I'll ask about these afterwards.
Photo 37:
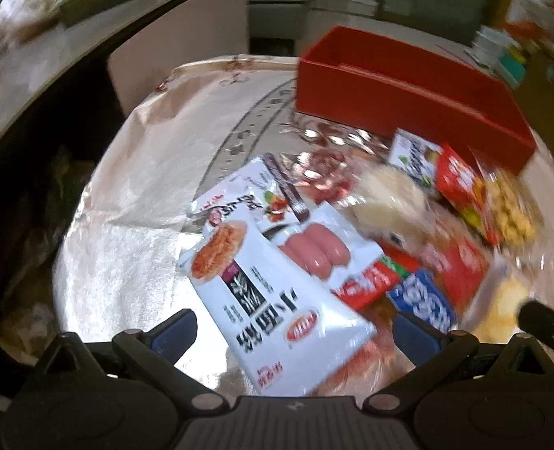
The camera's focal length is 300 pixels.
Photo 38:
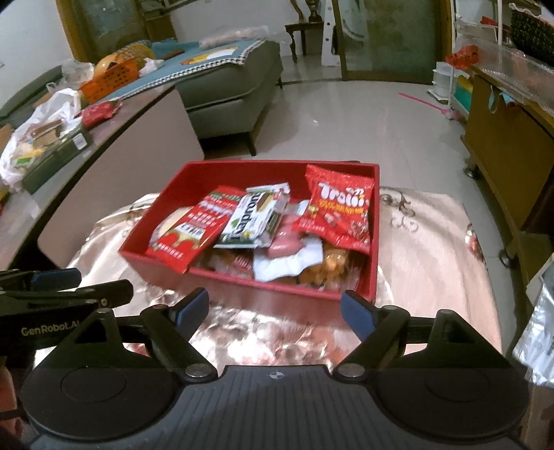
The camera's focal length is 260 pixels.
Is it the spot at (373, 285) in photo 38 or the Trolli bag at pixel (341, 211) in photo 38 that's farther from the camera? the Trolli bag at pixel (341, 211) in photo 38
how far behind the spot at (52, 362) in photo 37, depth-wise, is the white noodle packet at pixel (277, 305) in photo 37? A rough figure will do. about 10 cm
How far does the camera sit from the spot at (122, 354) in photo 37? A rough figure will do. about 8 cm
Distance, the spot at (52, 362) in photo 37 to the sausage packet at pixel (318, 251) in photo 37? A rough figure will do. about 18 cm
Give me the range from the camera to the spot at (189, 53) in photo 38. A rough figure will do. about 107 cm
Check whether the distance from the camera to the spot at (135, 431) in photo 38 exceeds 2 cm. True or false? true
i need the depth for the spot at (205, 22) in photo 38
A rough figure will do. about 213 cm
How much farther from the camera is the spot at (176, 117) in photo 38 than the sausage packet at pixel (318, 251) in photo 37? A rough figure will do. 44 cm
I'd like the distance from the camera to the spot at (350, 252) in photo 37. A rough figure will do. about 21 cm
